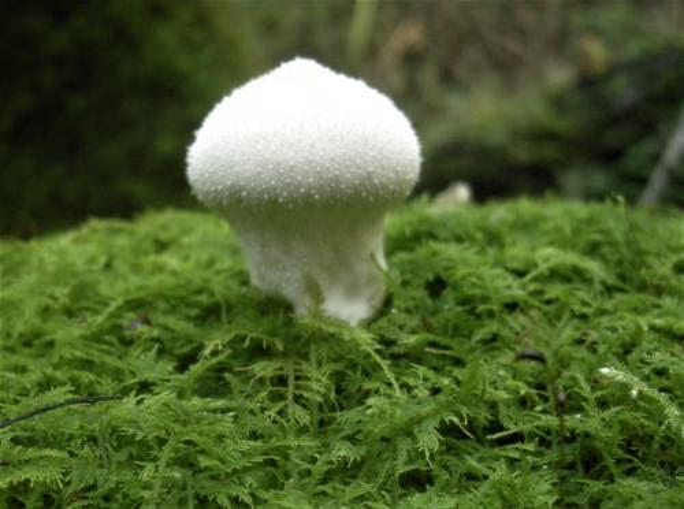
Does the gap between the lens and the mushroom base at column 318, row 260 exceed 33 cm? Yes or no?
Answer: no
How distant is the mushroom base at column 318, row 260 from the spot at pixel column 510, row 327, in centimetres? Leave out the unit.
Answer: 3.6
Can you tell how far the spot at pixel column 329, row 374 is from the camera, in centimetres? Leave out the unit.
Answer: 17.2
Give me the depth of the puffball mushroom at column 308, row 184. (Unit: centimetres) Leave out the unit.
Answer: 17.2
